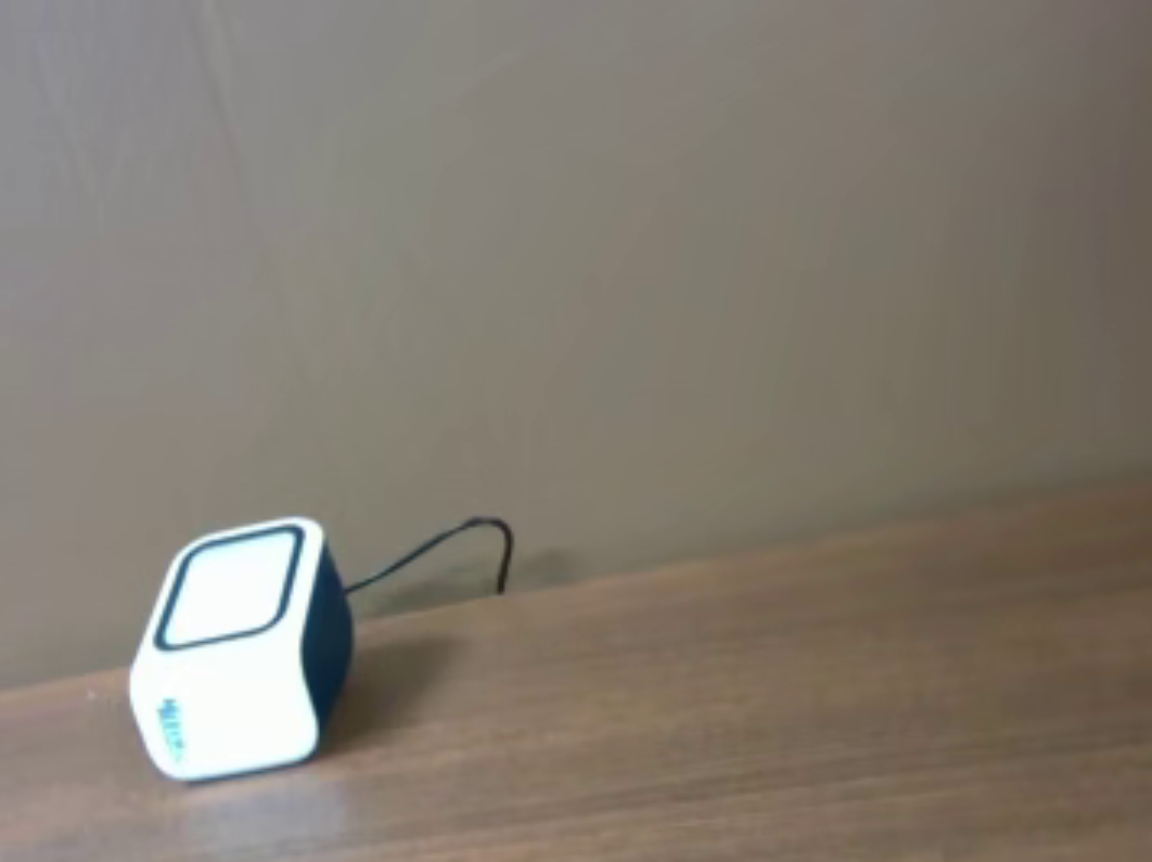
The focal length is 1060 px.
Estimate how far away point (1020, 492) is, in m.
0.633
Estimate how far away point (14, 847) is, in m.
0.508
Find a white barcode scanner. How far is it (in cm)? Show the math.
Position in the image: (248, 639)
Endpoints: (131, 670), (348, 629)
Span in the image = sqrt((348 - 131)^2 + (670 - 629)^2) = 221 px
Actual span: about 10.8 cm
Depth = focal length * actual span / span in the image = 1060 * 10.8 / 221 = 51.8 cm
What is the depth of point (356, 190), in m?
0.570
